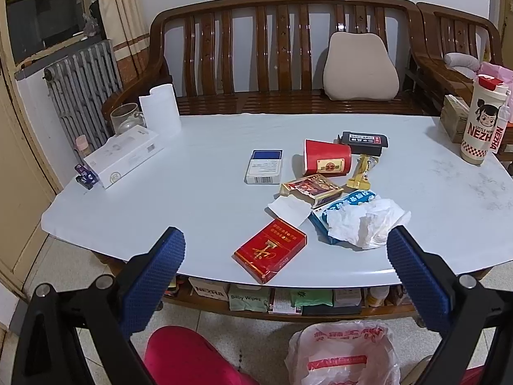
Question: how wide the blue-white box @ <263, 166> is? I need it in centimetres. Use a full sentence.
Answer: The real-world width of the blue-white box @ <263, 166> is close to 6.6 centimetres.

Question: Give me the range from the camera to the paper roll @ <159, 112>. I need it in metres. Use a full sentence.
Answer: In camera coordinates, the paper roll @ <159, 112> has a depth of 0.576 metres.

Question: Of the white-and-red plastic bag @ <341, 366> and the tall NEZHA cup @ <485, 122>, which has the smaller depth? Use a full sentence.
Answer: Looking at the white-and-red plastic bag @ <341, 366> and the tall NEZHA cup @ <485, 122>, what sits nearer the lens is the tall NEZHA cup.

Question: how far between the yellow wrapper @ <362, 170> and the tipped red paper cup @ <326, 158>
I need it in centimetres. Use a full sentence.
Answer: A straight line from the yellow wrapper @ <362, 170> to the tipped red paper cup @ <326, 158> would be 6.8 centimetres long.

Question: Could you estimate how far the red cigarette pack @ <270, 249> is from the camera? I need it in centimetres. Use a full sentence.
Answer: The red cigarette pack @ <270, 249> is at a depth of 32.1 centimetres.

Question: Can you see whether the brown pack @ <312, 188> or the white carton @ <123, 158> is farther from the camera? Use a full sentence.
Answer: Out of the brown pack @ <312, 188> and the white carton @ <123, 158>, the one further from the camera is the white carton.

